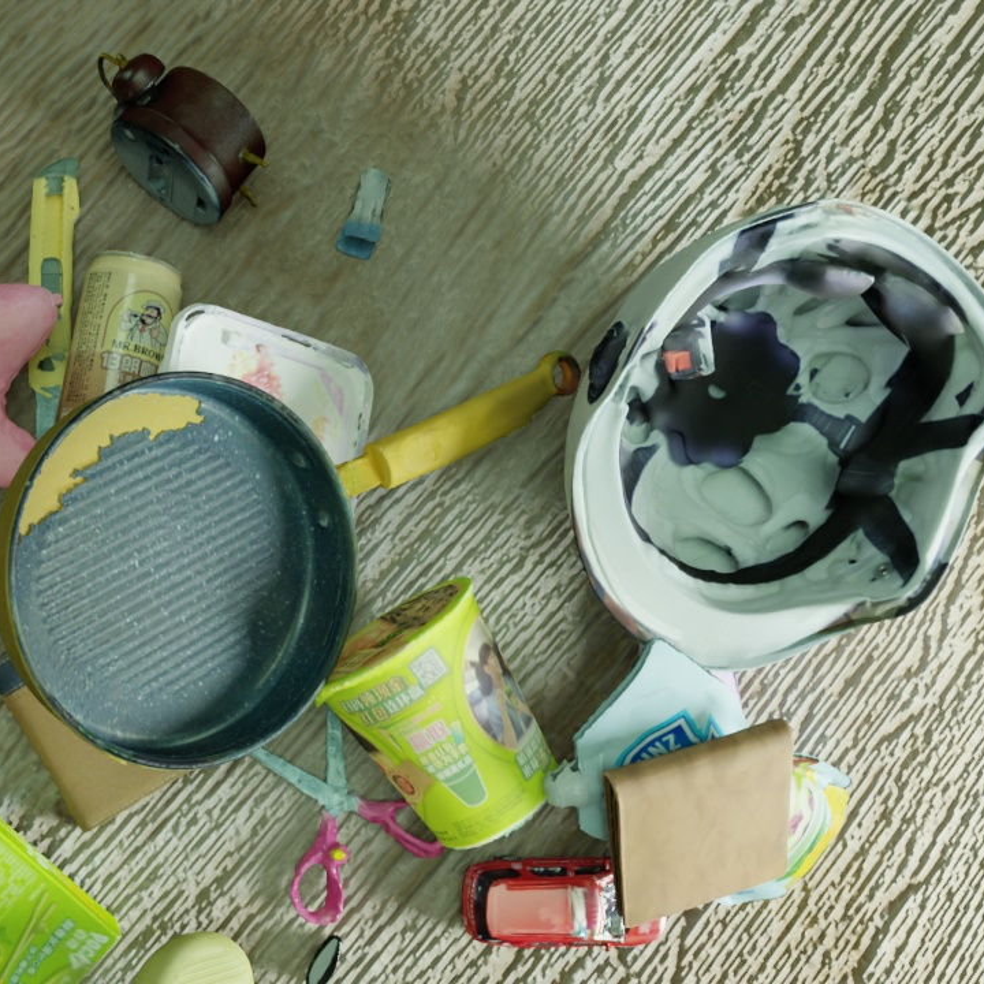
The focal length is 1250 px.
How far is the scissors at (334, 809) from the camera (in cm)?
73.5
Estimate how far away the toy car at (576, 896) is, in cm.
72.4
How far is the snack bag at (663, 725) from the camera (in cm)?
69.7
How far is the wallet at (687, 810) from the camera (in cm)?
67.2
